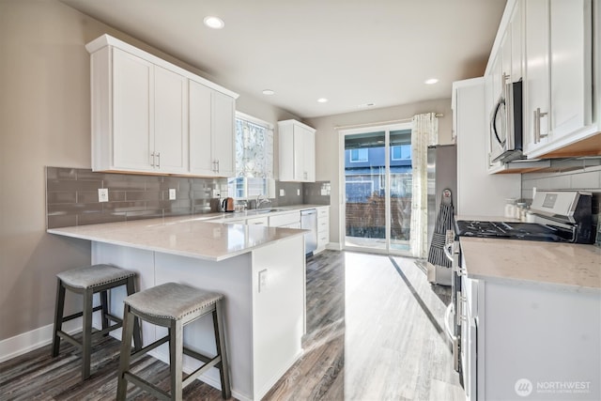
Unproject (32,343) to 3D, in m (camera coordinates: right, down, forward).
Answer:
(-1.96, 1.05, 2.02)

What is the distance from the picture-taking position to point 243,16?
7.47 ft

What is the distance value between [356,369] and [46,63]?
3106 mm

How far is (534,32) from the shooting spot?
4.04 ft

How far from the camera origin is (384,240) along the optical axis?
5.02 metres

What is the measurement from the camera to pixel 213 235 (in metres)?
1.73

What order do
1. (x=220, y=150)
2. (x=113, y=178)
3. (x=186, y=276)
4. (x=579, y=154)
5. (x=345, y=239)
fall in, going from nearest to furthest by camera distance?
(x=579, y=154)
(x=186, y=276)
(x=113, y=178)
(x=220, y=150)
(x=345, y=239)

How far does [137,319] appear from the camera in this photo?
193cm

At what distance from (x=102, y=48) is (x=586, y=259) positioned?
322cm

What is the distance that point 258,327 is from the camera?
151cm

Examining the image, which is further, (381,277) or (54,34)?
(381,277)

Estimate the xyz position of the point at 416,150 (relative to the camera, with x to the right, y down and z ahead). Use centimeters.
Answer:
(190, -82, 452)

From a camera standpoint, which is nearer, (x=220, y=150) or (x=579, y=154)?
(x=579, y=154)

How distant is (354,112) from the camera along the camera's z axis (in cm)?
511

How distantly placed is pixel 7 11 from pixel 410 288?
4187 mm

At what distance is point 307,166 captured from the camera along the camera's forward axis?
5.17 metres

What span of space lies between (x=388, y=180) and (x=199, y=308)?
4226 millimetres

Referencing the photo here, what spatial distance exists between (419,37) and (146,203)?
3.07 m

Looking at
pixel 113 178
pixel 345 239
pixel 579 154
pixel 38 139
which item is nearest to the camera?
pixel 579 154

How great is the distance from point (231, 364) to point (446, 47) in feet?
10.9

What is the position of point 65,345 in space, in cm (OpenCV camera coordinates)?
(-177, 109, 208)

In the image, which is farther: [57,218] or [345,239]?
[345,239]

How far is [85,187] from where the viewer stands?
2.28 m
